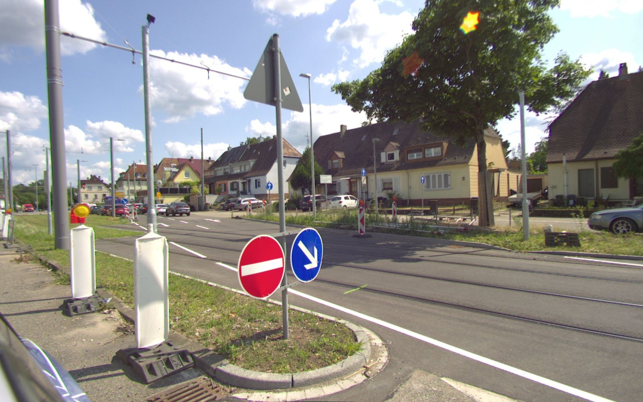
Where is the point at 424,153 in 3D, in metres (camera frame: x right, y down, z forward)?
(9.95, -4.17, 30.71)

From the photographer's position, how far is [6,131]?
30.7 m

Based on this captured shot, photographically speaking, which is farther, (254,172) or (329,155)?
(254,172)

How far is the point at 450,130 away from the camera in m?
17.3

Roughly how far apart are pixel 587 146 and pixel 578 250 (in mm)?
19041

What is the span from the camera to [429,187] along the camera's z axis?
29.8m

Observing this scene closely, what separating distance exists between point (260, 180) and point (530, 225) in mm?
40621

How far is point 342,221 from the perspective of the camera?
1603cm

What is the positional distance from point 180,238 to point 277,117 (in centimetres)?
1324

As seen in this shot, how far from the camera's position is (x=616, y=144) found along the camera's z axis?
21.4 metres

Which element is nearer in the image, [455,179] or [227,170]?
[455,179]

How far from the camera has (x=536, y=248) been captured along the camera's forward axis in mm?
8710

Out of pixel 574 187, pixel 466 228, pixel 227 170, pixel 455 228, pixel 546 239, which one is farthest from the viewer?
pixel 227 170

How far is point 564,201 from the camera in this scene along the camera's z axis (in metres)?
22.6

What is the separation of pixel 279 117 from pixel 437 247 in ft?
25.6

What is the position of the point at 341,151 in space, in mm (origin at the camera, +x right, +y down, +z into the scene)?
(2965, -5662, 40401)

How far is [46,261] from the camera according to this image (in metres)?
8.53

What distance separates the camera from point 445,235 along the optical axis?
11.1m

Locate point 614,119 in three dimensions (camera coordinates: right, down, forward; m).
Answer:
(19.99, -5.26, 22.43)

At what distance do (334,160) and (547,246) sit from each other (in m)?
31.1

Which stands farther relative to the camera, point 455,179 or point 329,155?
point 329,155

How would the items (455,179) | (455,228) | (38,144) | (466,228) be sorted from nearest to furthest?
(455,228) < (466,228) < (455,179) < (38,144)

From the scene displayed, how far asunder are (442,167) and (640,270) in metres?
23.5
